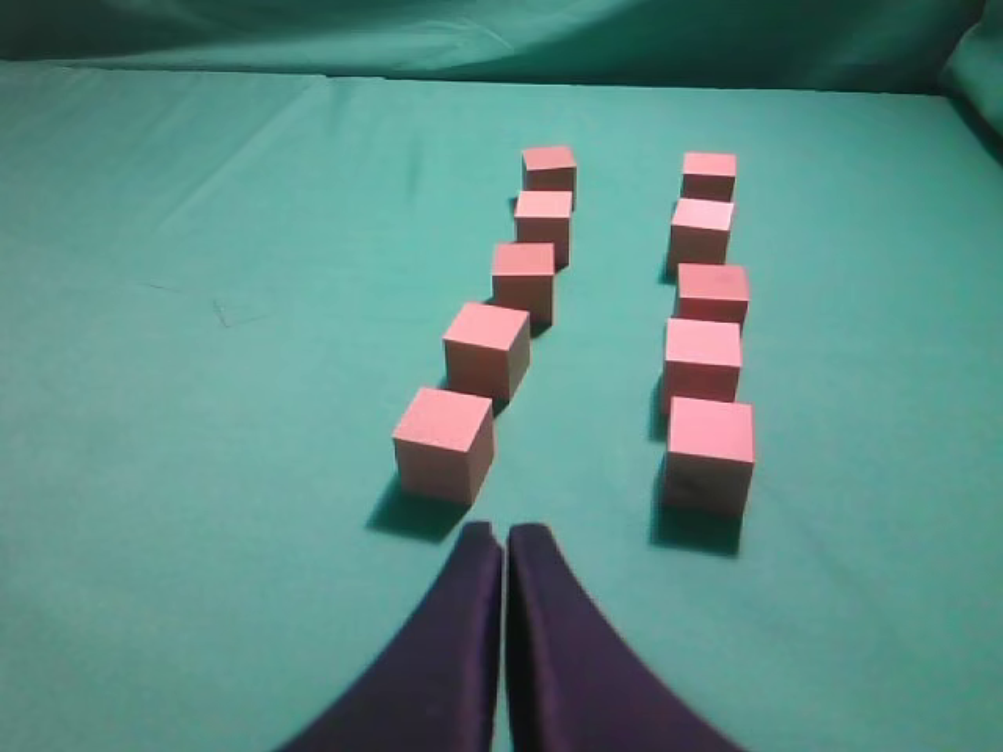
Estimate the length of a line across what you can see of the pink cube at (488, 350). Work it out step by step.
Physical size ≈ 4.1 cm
Opposite edges: (444, 343), (529, 358)
Size in pixels = √((529 - 444)² + (358 - 343)²) = 86 px
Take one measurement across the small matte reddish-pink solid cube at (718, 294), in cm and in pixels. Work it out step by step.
Physical size ≈ 3.1 cm
Opposite edges: (678, 292), (748, 296)
Size in pixels = √((748 - 678)² + (296 - 292)²) = 70 px
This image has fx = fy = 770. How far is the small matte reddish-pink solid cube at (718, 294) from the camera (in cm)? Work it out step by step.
Depth = focal length · physical size / size in pixels = 770 · 3.1 / 70 = 34.1 cm
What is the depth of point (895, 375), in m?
0.337
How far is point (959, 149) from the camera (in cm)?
52.2
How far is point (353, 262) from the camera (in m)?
0.433
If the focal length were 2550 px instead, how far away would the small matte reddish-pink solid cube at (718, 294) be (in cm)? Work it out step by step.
Depth = focal length · physical size / size in pixels = 2550 · 3.1 / 70 = 112.9 cm
